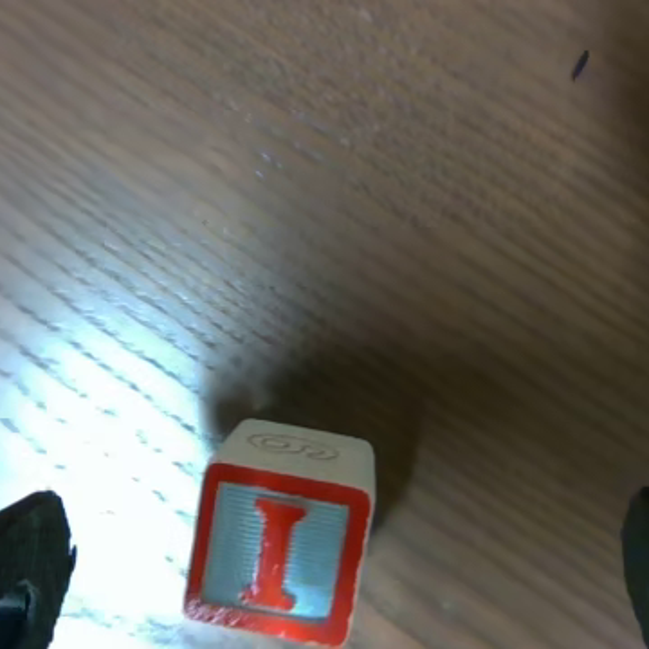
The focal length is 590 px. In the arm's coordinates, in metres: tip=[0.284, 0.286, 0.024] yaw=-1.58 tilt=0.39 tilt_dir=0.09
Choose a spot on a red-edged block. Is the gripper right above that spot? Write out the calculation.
Red-edged block: at (289, 485)
Where the gripper would land: (337, 524)
Offset right in the image ≈ -0.008 m
Offset up in the image ≈ 0.007 m
Image right, in the arm's axes = (cos(yaw), sin(yaw)) = (cos(-1.58), sin(-1.58)) = (-0.009, -1.000)
Image up, in the arm's axes = (-sin(yaw), cos(yaw)) = (1.000, -0.009)
Move = offset right × image right + offset up × image up = -0.008 × (-0.009, -1.000) + 0.007 × (1.000, -0.009) = (0.007, 0.008) m
New position = tip + move = (0.284, 0.286) + (0.007, 0.008) = (0.291, 0.294) m
Length of the move = √(0.007² + 0.008²) = 0.011 m
Lined up (within 0.02 m)? 0.011 < 0.02, so yes
